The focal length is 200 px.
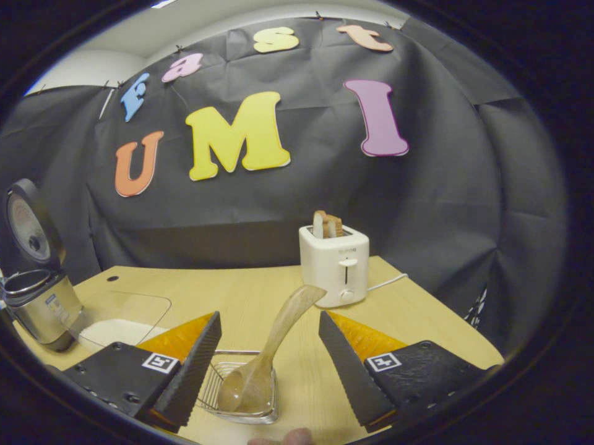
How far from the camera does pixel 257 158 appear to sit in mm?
584

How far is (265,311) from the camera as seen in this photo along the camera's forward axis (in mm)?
400

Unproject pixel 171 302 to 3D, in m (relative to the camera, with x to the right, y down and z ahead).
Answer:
(-0.330, 0.238, 0.424)

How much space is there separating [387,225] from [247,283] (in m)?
0.47

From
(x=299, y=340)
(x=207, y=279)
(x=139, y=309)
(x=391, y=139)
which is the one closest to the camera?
(x=299, y=340)

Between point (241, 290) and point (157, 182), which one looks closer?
point (241, 290)

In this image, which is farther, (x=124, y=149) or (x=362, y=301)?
(x=124, y=149)

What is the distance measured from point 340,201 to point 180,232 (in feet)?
1.85

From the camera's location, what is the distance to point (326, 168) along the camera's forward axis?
0.56 metres

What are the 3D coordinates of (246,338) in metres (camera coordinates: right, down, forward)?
(-0.085, 0.238, 0.304)

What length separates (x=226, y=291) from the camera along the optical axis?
0.50 metres

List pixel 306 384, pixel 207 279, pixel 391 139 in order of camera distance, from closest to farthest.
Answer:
pixel 306 384, pixel 391 139, pixel 207 279

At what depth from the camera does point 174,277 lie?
60.2 centimetres

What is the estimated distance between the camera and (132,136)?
25.96 inches

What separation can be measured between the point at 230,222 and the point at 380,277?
0.49m

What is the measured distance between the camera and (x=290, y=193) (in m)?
0.59

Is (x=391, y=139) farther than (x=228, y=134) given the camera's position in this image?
No

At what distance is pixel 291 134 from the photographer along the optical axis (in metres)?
0.56

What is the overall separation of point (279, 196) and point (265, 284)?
0.29m

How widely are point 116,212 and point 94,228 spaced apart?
0.931 feet

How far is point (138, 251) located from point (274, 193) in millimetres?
697

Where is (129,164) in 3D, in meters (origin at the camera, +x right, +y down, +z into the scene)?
(-0.753, -0.338, 0.672)

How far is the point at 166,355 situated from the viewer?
0.201 feet
